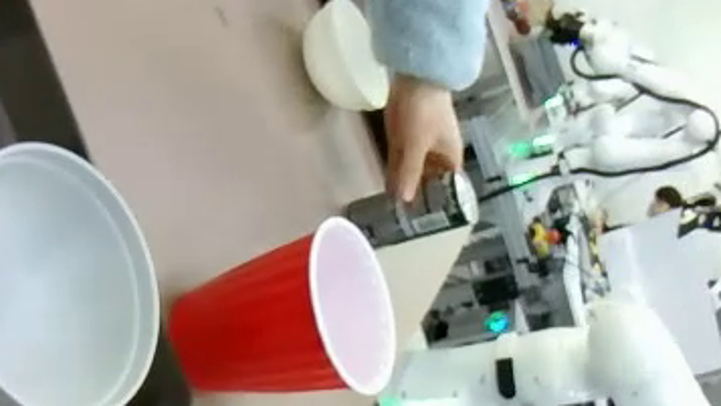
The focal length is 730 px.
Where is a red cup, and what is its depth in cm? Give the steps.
Pixel: (279, 316)
Endpoints: (252, 260), (319, 391)
Span in the image = √((319 - 252)² + (391 - 260)²) = 147 px
Real span ≈ 7.9 cm
Depth = focal length · real span / span in the image = 730 · 7.9 / 147 = 39.2 cm
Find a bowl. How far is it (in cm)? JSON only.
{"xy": [43, 283], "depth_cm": 30.7}
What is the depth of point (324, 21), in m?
0.63
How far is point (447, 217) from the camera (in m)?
0.62
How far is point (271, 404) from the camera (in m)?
0.49
